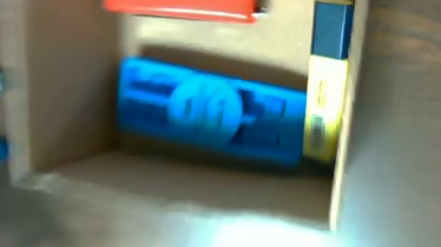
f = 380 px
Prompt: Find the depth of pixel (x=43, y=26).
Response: 24.9cm

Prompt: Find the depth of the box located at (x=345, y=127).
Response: 17.8cm

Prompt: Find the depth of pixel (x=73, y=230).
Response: 36.7cm

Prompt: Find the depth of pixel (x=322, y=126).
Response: 25.2cm

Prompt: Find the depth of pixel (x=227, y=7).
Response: 25.9cm

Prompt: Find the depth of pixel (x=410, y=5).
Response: 24.7cm

